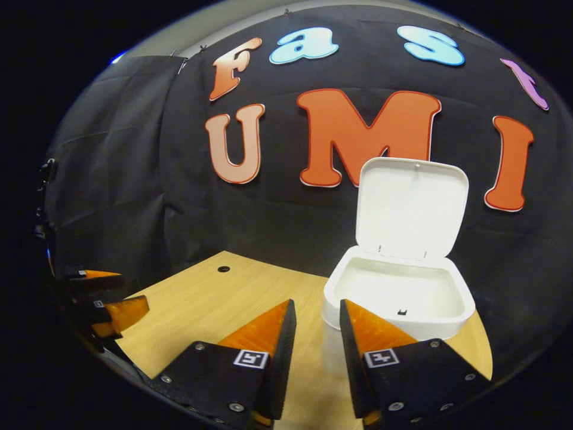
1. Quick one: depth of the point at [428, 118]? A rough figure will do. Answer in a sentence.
From the viewpoint of this photo, the point at [428, 118] is 28 cm away.
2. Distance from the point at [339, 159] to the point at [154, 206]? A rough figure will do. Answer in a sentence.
The segment joining the point at [154, 206] and the point at [339, 159] has a length of 73 cm.
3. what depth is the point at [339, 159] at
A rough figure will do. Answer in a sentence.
The point at [339, 159] is at a depth of 42 cm.
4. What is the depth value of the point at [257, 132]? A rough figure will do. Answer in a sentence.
The camera sees the point at [257, 132] at a depth of 50 cm.
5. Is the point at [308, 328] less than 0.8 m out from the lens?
yep
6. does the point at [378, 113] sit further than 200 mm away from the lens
yep
